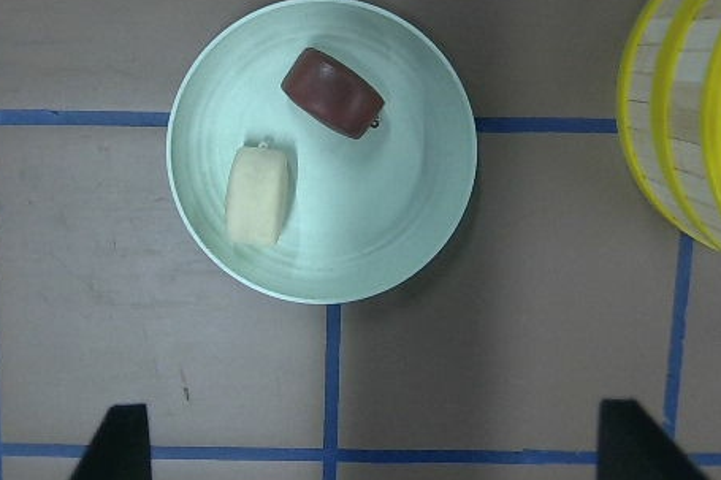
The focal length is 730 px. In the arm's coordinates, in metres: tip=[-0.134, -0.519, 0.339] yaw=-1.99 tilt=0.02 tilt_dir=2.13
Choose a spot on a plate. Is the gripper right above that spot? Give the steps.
Plate: at (403, 211)
Where the gripper would land: (335, 180)
Error right in the picture: about 0.046 m
Error up in the picture: about -0.022 m
Picture right, in the arm's axes = (cos(yaw), sin(yaw)) = (cos(-1.99), sin(-1.99)) = (-0.407, -0.913)
Picture up, in the arm's axes = (-sin(yaw), cos(yaw)) = (0.913, -0.407)
Move = error right * picture right + error up * picture up = 0.046 * (-0.407, -0.913) + (-0.022) * (0.913, -0.407) = (-0.039, -0.033) m
Goal = tip + move = (-0.134, -0.519) + (-0.039, -0.033) = (-0.173, -0.552) m
Distance to move = sqrt((-0.039)^2 + (-0.033)^2) = 0.051 m
Lined up (within 0.02 m)? 0.051 >= 0.02, so no
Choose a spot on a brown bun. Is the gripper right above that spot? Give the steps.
Brown bun: at (333, 92)
Where the gripper would land: (335, 180)
Error right in the picture: about -0.001 m
Error up in the picture: about 0.061 m
Picture right, in the arm's axes = (cos(yaw), sin(yaw)) = (cos(-1.99), sin(-1.99)) = (-0.407, -0.913)
Picture up, in the arm's axes = (-sin(yaw), cos(yaw)) = (0.913, -0.407)
Move = error right * picture right + error up * picture up = -0.001 * (-0.407, -0.913) + 0.061 * (0.913, -0.407) = (0.056, -0.024) m
Goal = tip + move = (-0.134, -0.519) + (0.056, -0.024) = (-0.078, -0.543) m
Distance to move = sqrt(0.056^2 + (-0.024)^2) = 0.061 m
Lined up (within 0.02 m)? 0.061 >= 0.02, so no
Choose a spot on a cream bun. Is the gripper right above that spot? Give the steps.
Cream bun: at (255, 195)
Where the gripper would land: (335, 180)
Error right in the picture: about -0.050 m
Error up in the picture: about -0.003 m
Picture right, in the arm's axes = (cos(yaw), sin(yaw)) = (cos(-1.99), sin(-1.99)) = (-0.407, -0.913)
Picture up, in the arm's axes = (-sin(yaw), cos(yaw)) = (0.913, -0.407)
Move = error right * picture right + error up * picture up = -0.050 * (-0.407, -0.913) + (-0.003) * (0.913, -0.407) = (0.018, 0.047) m
Goal = tip + move = (-0.134, -0.519) + (0.018, 0.047) = (-0.116, -0.472) m
Distance to move = sqrt(0.018^2 + 0.047^2) = 0.050 m
Lined up (within 0.02 m)? 0.050 >= 0.02, so no
